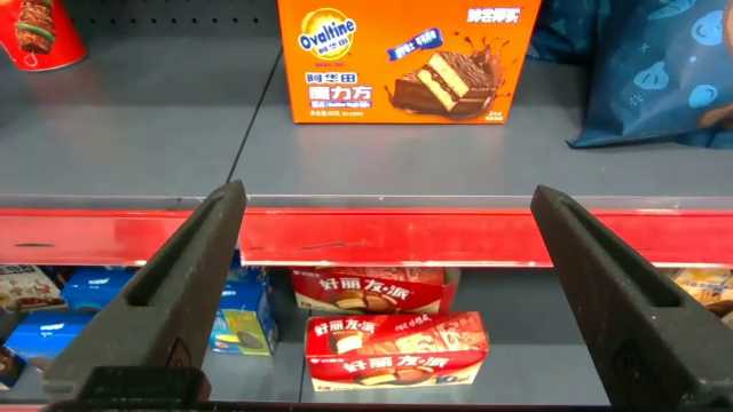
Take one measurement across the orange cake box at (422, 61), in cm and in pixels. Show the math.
Physical span: about 17.3 cm
Opposite edges: (285, 61), (522, 61)
Apparent span = 522 - 285 = 237 px
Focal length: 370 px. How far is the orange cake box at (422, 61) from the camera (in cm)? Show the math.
Depth = focal length * physical span / apparent span = 370 * 17.3 / 237 = 27.0 cm
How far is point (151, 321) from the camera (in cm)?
7.1
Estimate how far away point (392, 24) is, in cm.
25.4
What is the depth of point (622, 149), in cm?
27.9
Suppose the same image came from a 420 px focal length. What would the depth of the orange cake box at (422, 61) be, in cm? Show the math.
Depth = focal length * physical span / apparent span = 420 * 17.3 / 237 = 30.7 cm
